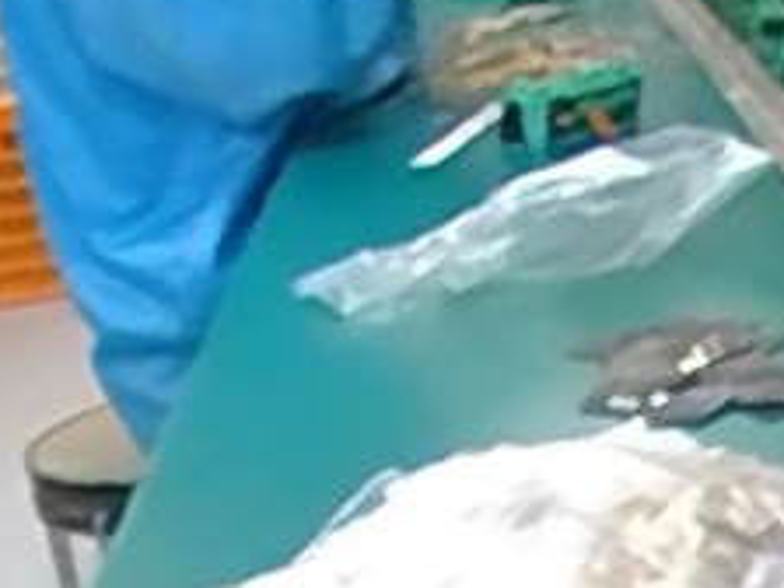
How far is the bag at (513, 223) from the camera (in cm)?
102.1
